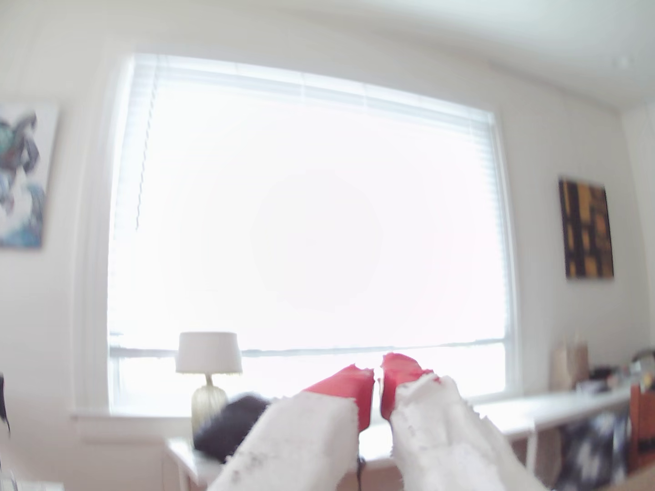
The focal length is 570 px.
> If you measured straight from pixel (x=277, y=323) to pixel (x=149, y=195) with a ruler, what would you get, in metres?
About 0.41m.
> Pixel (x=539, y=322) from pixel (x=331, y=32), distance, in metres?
~1.08m
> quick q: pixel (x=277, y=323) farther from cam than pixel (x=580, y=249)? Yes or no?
no
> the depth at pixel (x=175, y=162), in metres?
Somewhere near 1.26m.
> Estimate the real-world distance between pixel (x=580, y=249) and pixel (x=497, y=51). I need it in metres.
About 0.75m apart.
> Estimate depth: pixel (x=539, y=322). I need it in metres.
Maybe 1.62m.
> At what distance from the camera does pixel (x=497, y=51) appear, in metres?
The camera is 1.77m from pixel (x=497, y=51).
